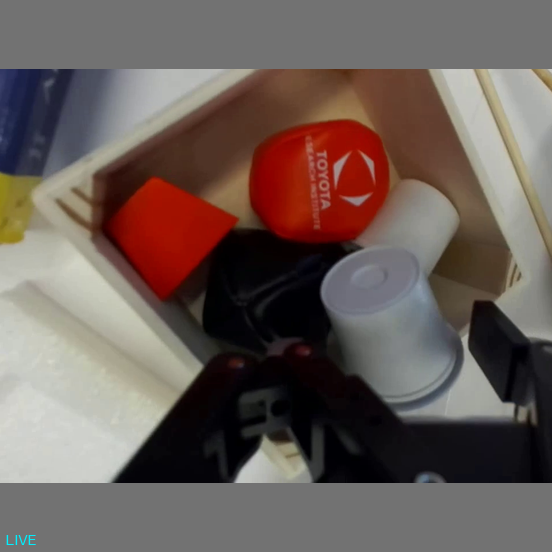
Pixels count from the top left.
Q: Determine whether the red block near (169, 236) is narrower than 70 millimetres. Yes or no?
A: Yes.
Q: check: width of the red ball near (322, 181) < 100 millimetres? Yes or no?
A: Yes.
